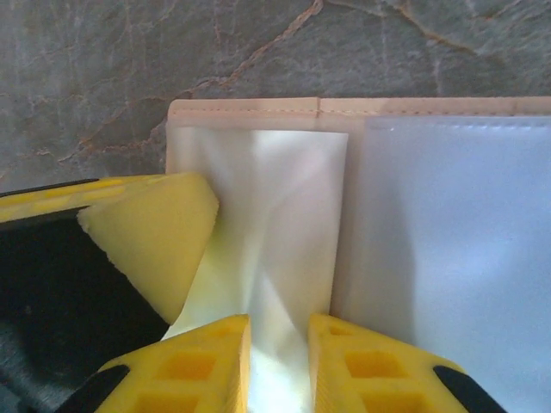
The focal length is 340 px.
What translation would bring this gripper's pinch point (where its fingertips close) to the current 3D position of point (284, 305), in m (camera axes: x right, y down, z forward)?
(0.001, -0.005, 0.007)

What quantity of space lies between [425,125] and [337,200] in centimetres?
2.8

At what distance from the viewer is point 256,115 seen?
0.102 meters

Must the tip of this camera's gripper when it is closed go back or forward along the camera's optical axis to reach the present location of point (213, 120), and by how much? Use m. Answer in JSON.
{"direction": "forward", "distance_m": 0.018}

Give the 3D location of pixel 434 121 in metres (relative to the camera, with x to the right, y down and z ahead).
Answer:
(0.035, -0.019, 0.076)

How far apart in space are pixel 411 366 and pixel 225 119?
8.5 cm

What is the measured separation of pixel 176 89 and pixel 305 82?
53 mm

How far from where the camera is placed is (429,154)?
76 millimetres

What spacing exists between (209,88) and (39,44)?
12.5cm

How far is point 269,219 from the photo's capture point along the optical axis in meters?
0.100

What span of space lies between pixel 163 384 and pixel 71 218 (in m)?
0.038

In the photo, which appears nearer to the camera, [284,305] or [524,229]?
[524,229]

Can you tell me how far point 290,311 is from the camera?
3.92 inches

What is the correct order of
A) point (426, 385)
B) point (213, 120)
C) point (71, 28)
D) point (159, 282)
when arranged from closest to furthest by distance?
point (426, 385)
point (159, 282)
point (213, 120)
point (71, 28)

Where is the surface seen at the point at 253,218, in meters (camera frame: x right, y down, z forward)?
(-0.008, 0.005, 0.103)

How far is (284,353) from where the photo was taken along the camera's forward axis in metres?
0.102

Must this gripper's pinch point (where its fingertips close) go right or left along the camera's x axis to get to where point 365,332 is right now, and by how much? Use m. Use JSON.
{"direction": "right", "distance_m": 0.020}

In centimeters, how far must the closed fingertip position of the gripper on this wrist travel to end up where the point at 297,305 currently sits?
0.9

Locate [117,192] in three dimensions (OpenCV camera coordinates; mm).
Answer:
(-41, -3, 85)

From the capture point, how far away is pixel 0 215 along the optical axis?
0.244 ft

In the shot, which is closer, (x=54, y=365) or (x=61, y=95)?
(x=54, y=365)

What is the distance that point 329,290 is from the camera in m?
0.093

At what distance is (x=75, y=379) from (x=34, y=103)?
0.165 metres

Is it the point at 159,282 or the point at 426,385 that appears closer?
the point at 426,385

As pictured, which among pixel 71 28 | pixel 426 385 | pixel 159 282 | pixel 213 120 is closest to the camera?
pixel 426 385

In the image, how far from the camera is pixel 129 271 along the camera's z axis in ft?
0.249

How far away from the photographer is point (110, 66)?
141 millimetres
